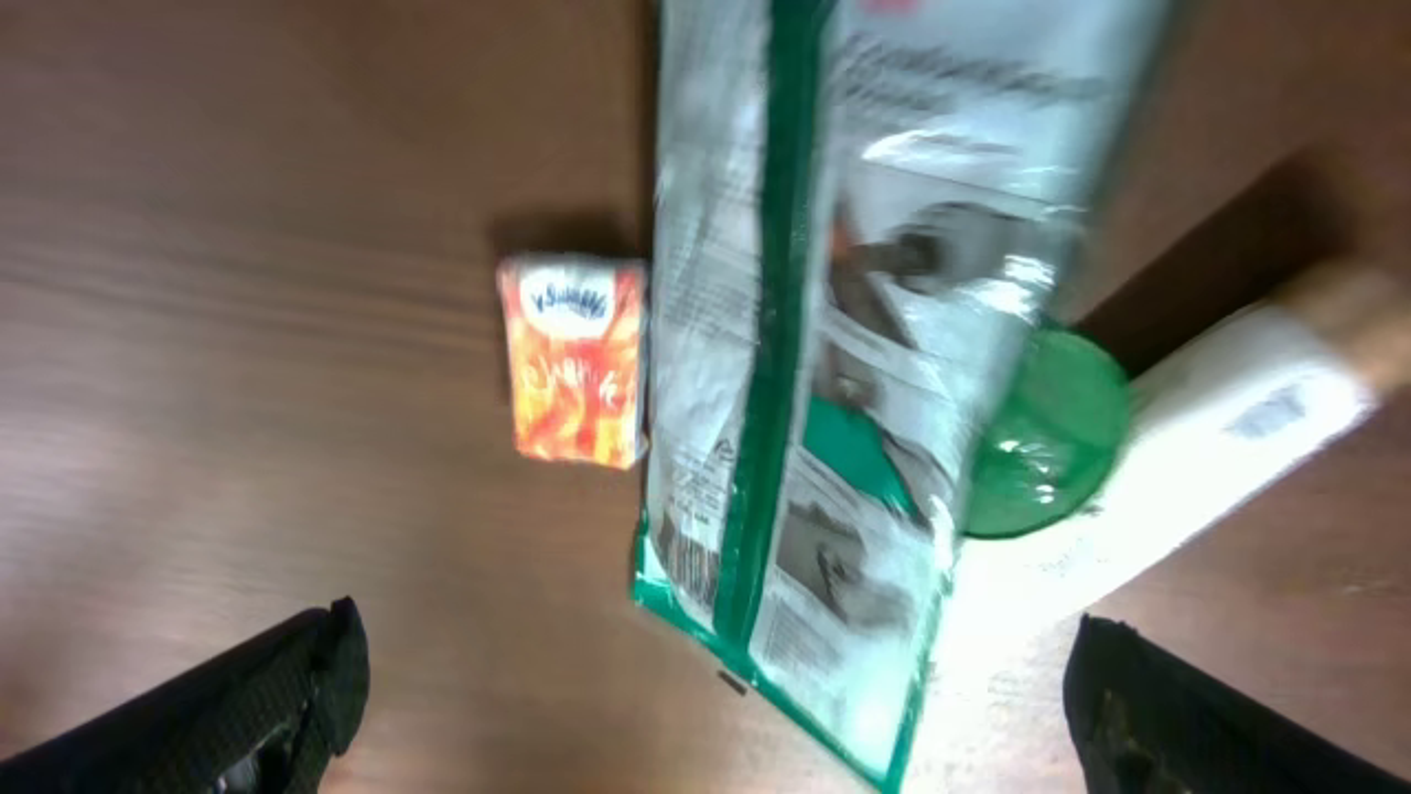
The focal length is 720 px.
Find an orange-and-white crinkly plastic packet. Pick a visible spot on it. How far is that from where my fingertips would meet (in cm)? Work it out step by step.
Where the fingertips would meet: pixel (697, 657), depth: about 9.5 cm
Orange-and-white crinkly plastic packet: pixel (576, 318), depth: about 24.7 cm
Ahead = object depth - fingertip depth = 24.7 - 9.5 = 15.2 cm
Right of the fingertips: about -4.2 cm
Down from the fingertips: about -6.1 cm
Distance = sqrt(ahead^2 + right^2 + down^2) = sqrt(15.2^2 + (-4.2)^2 + (-6.1)^2) = 16.9 cm
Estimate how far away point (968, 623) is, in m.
0.305
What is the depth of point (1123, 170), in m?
0.245
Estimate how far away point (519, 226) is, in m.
0.262
